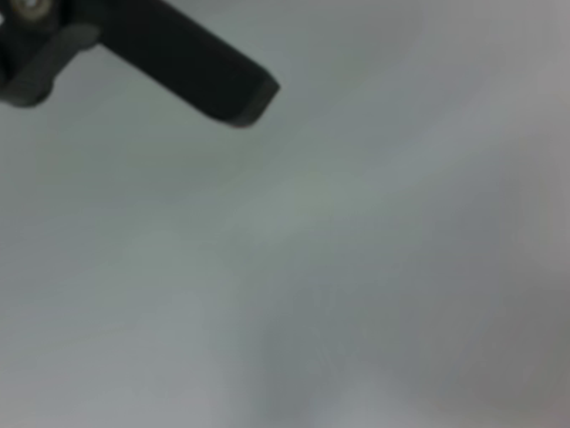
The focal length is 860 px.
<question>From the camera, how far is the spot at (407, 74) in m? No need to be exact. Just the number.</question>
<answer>0.21</answer>
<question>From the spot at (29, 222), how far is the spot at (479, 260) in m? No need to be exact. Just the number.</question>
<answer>0.12</answer>
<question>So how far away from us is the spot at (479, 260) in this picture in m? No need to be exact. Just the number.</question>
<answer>0.20</answer>
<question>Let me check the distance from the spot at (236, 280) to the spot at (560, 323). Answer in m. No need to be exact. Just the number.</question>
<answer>0.08</answer>
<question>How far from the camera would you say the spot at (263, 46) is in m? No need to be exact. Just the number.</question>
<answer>0.22</answer>
